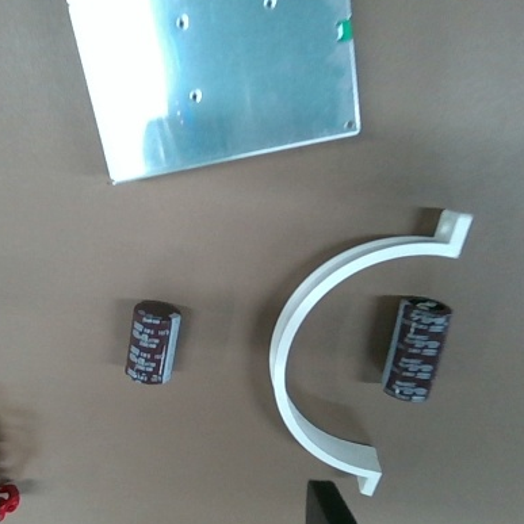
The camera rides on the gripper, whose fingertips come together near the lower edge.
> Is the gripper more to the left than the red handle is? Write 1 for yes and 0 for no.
0
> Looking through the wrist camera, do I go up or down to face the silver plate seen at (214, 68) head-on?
Go up to aim at the silver plate.
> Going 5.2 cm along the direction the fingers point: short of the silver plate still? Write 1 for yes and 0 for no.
1
